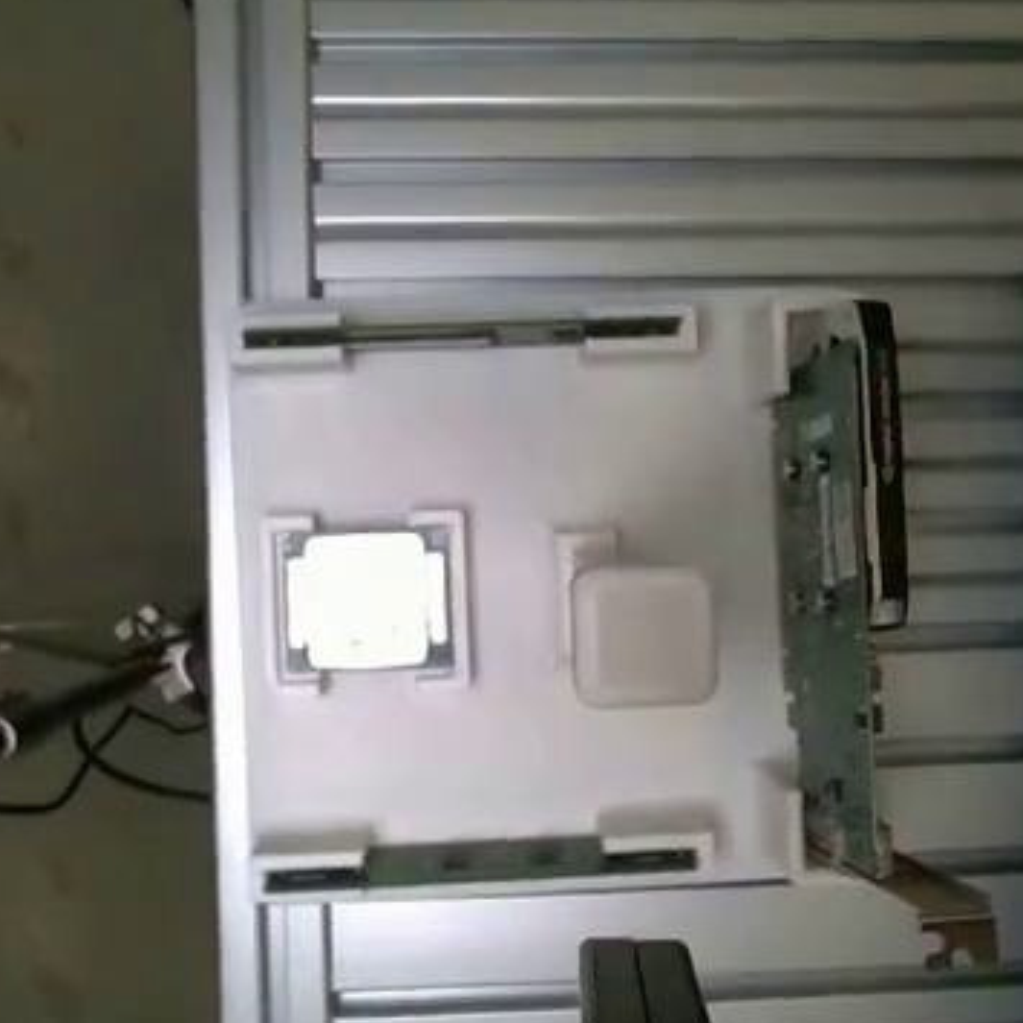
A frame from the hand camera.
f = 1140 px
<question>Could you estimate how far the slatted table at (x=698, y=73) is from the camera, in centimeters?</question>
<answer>The camera is 38.4cm from the slatted table at (x=698, y=73).</answer>
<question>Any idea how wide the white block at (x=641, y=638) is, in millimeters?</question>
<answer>Roughly 29mm.</answer>
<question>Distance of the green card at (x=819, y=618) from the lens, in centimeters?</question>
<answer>Roughly 33.4cm.</answer>
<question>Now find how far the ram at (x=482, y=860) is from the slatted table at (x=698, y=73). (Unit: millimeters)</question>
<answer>Around 271mm.</answer>
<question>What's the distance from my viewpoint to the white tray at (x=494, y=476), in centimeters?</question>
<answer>About 37.2cm from the camera.</answer>
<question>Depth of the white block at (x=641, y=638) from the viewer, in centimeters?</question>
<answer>Approximately 23.2cm.</answer>
